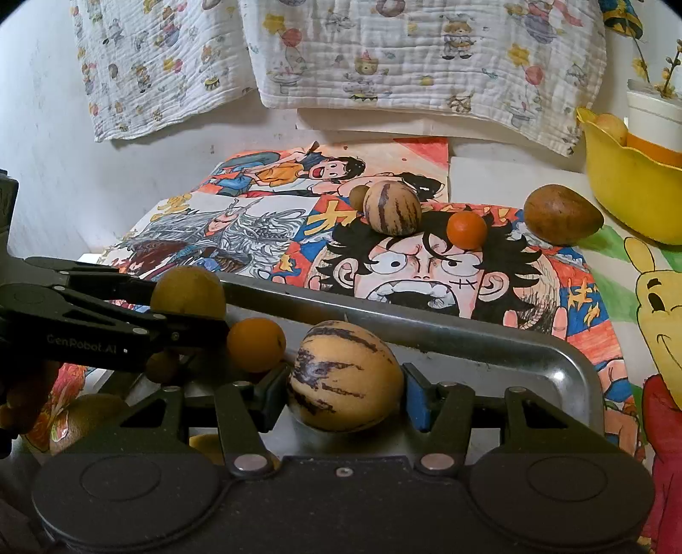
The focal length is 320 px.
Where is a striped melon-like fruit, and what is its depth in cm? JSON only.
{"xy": [346, 379], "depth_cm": 11.4}
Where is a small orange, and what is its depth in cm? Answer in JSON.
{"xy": [467, 229], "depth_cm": 23.6}
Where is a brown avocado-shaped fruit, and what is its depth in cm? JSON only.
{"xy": [557, 214], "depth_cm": 21.4}
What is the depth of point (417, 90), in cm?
34.1
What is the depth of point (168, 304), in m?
0.173
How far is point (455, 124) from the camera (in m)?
0.366
